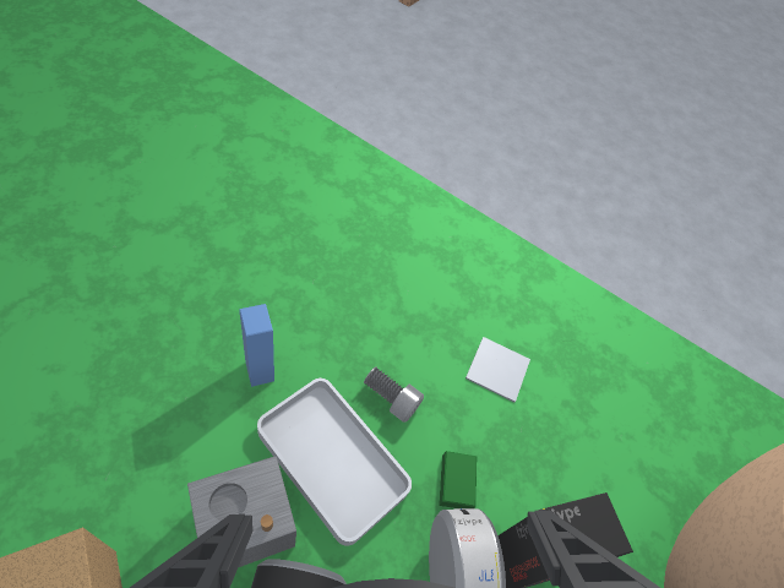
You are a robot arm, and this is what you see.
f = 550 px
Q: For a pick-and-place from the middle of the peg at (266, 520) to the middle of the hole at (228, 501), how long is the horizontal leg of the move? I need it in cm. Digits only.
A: 3.3
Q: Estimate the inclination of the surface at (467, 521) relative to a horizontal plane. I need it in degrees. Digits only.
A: 43
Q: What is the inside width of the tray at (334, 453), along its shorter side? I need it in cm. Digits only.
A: 7.0
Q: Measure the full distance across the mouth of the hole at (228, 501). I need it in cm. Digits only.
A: 2.6
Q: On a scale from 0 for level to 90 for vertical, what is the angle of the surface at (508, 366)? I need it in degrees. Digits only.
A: 0
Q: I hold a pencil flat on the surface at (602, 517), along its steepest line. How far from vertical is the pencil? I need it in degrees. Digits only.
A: 90
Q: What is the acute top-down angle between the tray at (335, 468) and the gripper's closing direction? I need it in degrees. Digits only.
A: 49
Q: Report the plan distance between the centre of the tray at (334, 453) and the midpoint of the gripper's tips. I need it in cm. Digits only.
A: 11.4
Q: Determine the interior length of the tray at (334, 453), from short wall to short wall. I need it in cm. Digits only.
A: 12.3
